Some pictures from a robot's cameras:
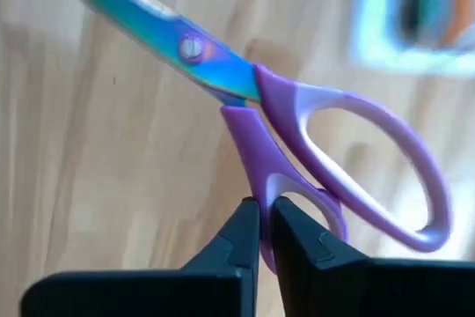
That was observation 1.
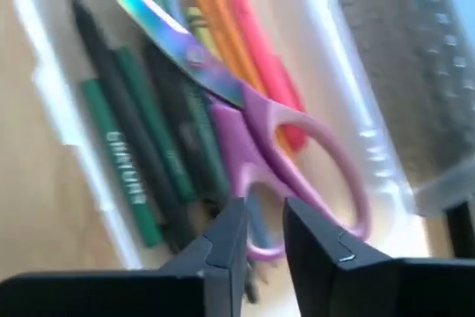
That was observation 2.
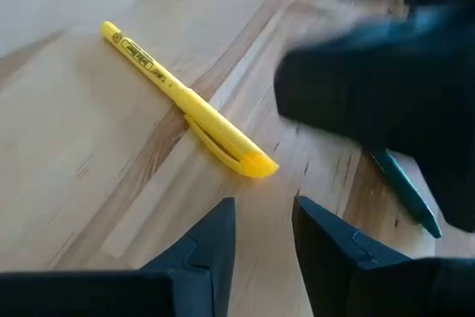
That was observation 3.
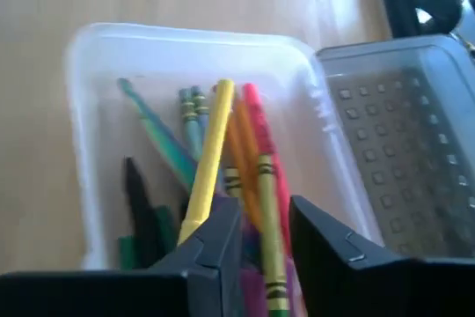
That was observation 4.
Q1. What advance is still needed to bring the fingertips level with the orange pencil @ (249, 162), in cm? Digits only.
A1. 5.5

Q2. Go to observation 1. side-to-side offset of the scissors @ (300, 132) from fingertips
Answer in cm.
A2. right: 1.3

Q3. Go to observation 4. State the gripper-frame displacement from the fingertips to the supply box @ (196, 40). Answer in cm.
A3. left: 3.3, then up: 6.2, then forward: 8.2

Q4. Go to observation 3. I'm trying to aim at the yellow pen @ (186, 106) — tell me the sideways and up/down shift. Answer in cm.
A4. left: 3.5, then up: 3.0

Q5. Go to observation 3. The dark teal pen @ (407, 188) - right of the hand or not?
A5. yes

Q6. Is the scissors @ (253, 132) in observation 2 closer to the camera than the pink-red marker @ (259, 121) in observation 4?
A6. yes

